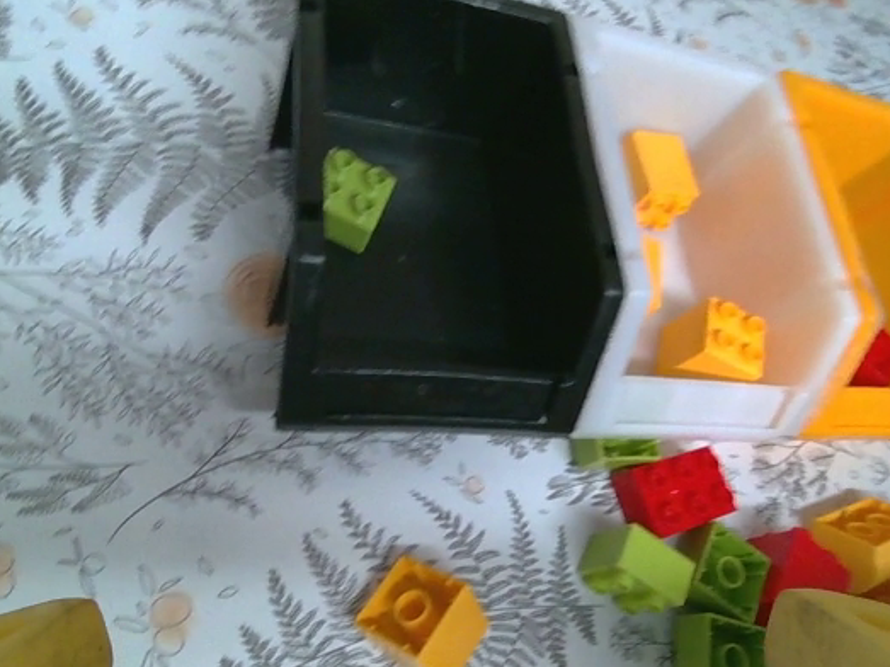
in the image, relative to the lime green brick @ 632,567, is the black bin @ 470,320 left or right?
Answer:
left
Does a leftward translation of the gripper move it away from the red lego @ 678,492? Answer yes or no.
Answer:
Yes.
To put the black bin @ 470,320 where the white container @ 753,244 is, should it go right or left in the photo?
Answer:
right
